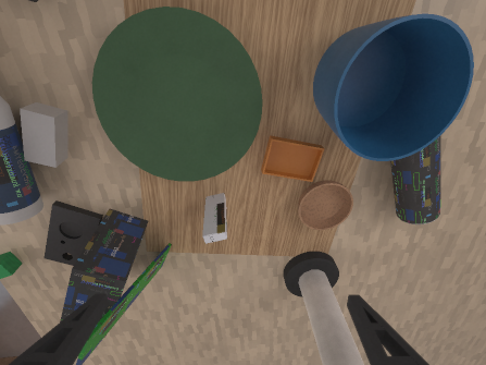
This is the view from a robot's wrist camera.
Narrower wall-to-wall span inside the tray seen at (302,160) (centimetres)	4.2
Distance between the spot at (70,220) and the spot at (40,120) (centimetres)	14.1
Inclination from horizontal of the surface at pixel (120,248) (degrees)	90
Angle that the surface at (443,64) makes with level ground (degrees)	86
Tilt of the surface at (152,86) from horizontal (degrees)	0
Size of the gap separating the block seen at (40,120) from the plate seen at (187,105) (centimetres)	3.8
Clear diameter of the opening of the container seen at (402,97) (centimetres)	11.5
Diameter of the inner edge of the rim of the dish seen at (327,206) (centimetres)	7.1
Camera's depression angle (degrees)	63
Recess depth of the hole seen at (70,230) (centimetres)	0.5
